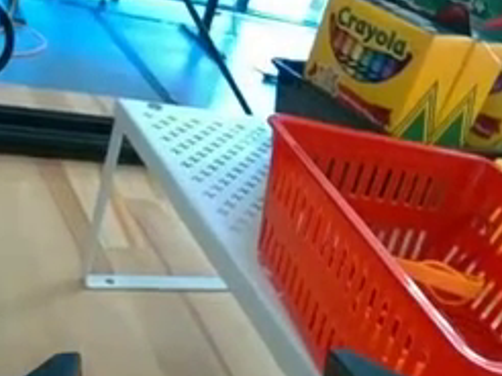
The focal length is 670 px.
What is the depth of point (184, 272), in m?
0.526
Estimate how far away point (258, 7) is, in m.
4.260
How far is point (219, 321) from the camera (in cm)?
48.1
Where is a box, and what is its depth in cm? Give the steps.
Pixel: (388, 58)
Opposite edges: (319, 32), (449, 90)
Apparent span = sqrt((449 - 319)^2 + (90 - 32)^2) = 142 px
True span ≈ 7.2 cm
Depth = focal length * true span / apparent span = 670 * 7.2 / 142 = 34.0 cm
